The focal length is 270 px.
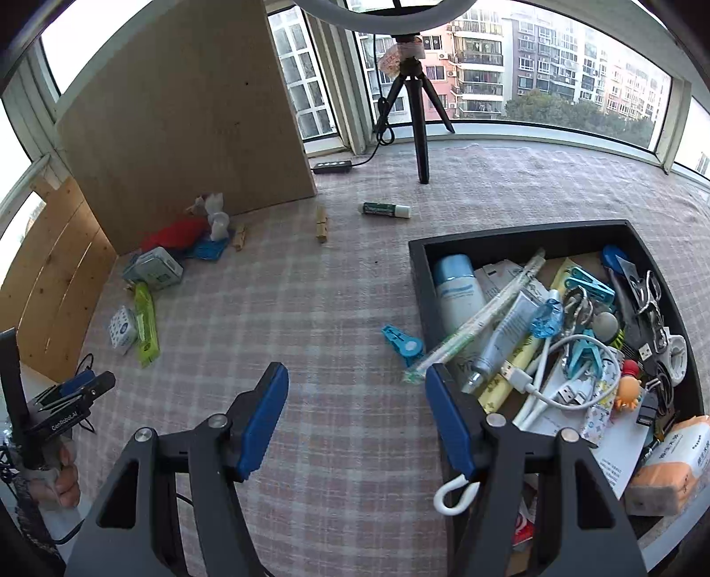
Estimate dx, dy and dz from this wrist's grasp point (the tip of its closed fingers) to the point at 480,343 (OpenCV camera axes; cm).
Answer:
(9.8, 0.2, 7.0)

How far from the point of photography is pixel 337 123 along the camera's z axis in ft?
1.40

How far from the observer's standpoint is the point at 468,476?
2.38 inches

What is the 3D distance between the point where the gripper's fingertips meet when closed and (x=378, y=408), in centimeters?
11.7

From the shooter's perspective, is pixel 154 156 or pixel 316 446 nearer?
pixel 316 446

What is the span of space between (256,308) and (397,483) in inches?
9.56

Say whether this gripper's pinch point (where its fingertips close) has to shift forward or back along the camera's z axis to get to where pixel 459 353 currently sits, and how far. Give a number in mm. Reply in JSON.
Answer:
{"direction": "forward", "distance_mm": 71}

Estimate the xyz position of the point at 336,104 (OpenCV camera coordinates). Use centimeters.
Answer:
(-3.3, -32.2, 37.8)

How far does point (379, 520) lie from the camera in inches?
6.70

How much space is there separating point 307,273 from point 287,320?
64 mm

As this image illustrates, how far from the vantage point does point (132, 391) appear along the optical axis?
281mm

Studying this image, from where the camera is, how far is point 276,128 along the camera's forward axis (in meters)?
0.32

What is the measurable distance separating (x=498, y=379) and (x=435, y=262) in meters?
0.13

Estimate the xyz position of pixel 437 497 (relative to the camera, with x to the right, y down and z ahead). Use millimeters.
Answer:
(50, 124, 129)

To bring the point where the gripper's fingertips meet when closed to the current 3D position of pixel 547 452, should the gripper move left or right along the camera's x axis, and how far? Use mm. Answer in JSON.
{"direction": "right", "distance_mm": 58}

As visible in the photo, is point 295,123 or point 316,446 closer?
point 316,446

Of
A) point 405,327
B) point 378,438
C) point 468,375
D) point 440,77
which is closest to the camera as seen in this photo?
point 468,375

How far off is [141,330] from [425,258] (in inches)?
16.16

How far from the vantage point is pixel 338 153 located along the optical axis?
18.12 inches

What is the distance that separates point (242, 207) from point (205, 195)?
0.07m

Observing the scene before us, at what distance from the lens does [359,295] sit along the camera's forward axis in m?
0.29

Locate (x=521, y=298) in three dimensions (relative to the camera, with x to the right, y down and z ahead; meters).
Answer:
(0.147, 0.002, 0.212)

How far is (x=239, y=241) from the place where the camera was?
1.212 feet

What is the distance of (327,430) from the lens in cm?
22.3

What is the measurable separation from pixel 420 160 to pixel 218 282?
13.27 inches

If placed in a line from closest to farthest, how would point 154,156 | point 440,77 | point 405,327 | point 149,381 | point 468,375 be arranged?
point 468,375, point 405,327, point 149,381, point 154,156, point 440,77

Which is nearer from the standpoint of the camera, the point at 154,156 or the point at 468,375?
the point at 468,375
